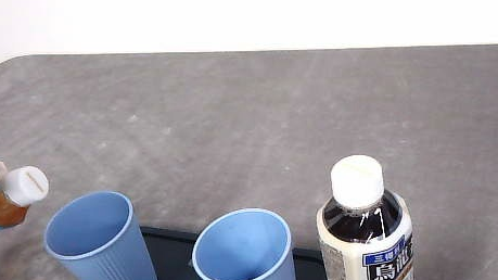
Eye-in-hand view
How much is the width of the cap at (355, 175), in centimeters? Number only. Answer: 2.9
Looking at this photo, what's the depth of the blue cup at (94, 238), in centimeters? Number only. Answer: 49.4
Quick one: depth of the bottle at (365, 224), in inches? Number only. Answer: 11.7
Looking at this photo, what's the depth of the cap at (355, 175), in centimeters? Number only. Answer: 29.0
